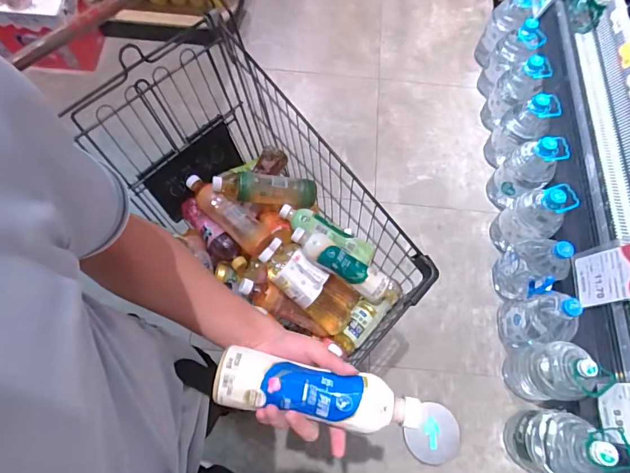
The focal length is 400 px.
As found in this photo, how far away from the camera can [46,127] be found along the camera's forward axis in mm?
213

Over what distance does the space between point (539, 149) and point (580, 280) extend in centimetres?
47.6

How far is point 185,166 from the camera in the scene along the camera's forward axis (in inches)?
35.73

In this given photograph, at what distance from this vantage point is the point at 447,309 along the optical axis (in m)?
1.514

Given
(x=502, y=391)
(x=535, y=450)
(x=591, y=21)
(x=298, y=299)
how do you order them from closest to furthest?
(x=298, y=299) → (x=535, y=450) → (x=502, y=391) → (x=591, y=21)

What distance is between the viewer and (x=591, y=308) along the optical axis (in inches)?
46.50

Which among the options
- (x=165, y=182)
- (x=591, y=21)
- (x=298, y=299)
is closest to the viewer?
(x=298, y=299)

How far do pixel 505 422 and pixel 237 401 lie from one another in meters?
1.295

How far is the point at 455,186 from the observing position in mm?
1696

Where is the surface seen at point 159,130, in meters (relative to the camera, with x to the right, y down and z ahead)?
(-0.320, -0.218, 0.833)

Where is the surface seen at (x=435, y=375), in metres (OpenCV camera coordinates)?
(0.422, 0.487, 1.412)

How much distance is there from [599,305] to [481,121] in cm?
94.5

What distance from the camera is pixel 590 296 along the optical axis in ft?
3.911

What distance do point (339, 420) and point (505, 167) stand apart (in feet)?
5.013

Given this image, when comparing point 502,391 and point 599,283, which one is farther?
point 502,391

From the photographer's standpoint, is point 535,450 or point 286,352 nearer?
point 286,352

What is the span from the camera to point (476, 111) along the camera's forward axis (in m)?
1.799

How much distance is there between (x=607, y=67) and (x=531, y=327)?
993 millimetres

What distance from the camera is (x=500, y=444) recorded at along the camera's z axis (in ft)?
4.422

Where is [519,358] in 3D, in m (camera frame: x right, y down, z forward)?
(0.713, 0.427, 1.410)

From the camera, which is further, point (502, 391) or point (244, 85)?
point (502, 391)

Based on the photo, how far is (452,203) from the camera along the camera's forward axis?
165.6 centimetres

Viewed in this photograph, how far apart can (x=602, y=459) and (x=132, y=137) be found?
4.262 feet
